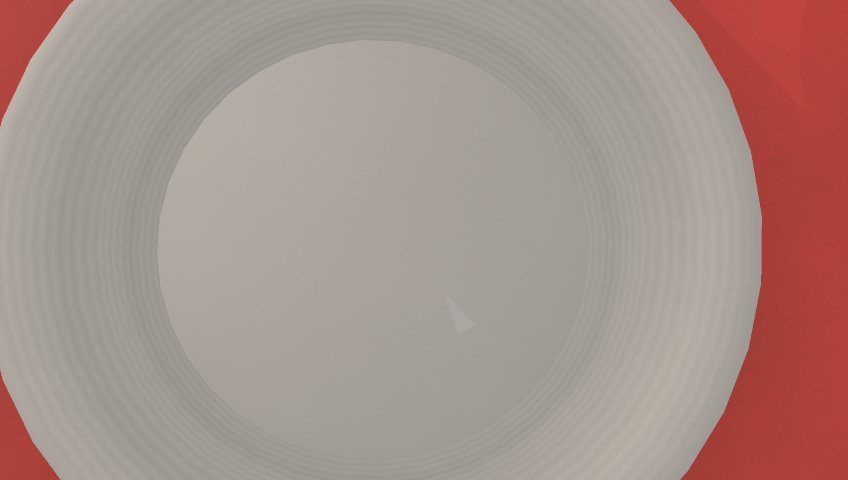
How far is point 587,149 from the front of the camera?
48.1 cm

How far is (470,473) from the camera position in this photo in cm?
46.4

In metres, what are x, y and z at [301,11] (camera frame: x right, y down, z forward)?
(-0.026, -0.048, 0.486)

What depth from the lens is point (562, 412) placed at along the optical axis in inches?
18.38

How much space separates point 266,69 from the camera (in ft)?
1.599

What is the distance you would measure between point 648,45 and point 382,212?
2.58 inches

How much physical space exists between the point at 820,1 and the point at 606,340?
3.56 inches

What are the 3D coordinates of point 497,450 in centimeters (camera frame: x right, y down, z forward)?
(1.5, 4.3, 46.6)

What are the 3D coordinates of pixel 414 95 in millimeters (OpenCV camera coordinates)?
(-2, -31, 486)

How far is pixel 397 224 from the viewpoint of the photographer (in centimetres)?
48.0

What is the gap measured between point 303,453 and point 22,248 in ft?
0.233

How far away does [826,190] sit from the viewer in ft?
1.594

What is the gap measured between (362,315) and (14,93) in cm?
8.5

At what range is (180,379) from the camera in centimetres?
47.0

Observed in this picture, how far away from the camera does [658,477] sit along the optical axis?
457 millimetres

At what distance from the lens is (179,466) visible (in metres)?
0.461

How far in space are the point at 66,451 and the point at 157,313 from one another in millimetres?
36

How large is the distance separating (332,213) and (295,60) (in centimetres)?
3.4
